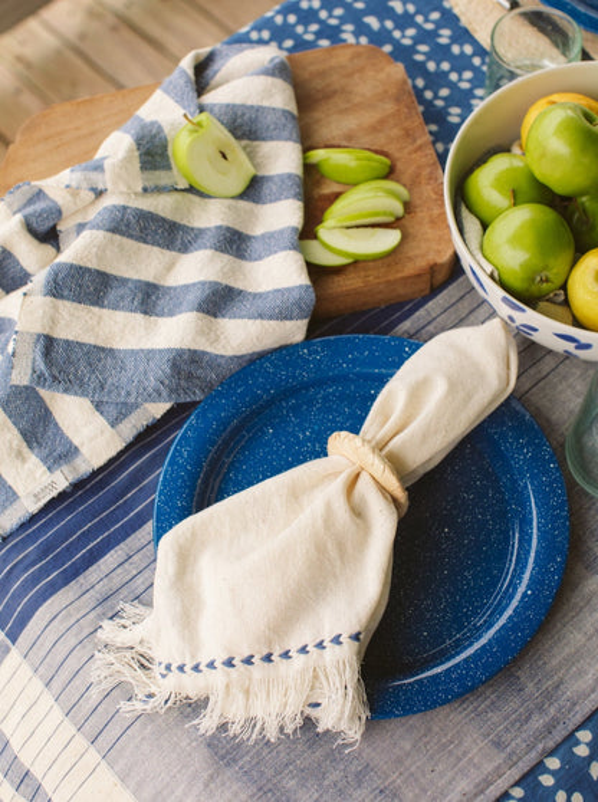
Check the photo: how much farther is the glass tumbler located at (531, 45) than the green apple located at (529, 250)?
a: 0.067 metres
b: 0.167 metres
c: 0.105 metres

b: 0.167 metres

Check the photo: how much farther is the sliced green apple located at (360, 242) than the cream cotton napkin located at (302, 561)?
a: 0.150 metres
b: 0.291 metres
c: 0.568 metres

a: 0.150 metres

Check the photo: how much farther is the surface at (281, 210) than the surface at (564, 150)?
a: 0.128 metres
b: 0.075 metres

a: 0.128 metres

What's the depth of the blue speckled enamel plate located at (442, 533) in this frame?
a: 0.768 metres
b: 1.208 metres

a: 0.768 metres

